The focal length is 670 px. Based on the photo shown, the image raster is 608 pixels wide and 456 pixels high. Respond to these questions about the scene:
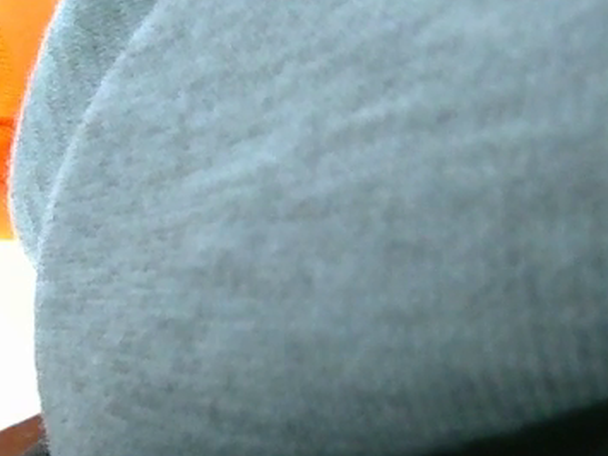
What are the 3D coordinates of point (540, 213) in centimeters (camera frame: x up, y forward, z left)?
(0.1, 5.2, -1.9)

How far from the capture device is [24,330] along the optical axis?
0.876 ft

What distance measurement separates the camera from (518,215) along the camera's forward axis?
0.172 ft

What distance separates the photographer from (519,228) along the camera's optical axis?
52 mm

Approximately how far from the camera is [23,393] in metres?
0.266

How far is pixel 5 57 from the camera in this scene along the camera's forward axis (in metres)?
0.224

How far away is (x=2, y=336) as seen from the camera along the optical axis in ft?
0.882

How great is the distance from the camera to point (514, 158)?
0.053 m

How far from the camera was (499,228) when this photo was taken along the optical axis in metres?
0.053

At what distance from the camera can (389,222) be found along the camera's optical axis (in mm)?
57
